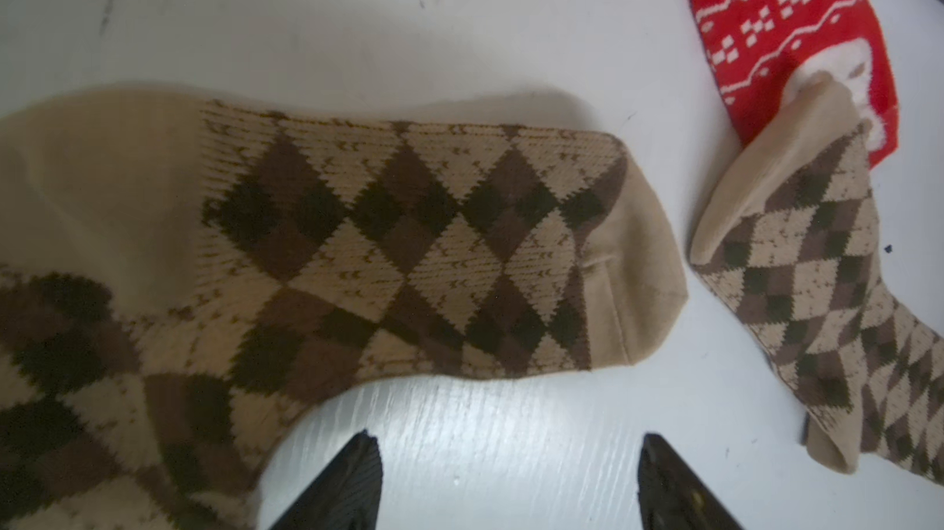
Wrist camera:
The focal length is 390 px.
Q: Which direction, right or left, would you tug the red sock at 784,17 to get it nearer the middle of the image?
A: left
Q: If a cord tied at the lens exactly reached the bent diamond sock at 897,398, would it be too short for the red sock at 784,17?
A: no
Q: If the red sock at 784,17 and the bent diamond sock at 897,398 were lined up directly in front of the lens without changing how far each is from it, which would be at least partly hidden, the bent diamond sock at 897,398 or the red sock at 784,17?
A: the bent diamond sock
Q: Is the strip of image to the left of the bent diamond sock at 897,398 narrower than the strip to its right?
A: no
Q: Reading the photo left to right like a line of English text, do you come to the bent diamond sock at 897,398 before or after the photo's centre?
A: after
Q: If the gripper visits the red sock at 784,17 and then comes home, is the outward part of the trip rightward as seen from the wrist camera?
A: yes
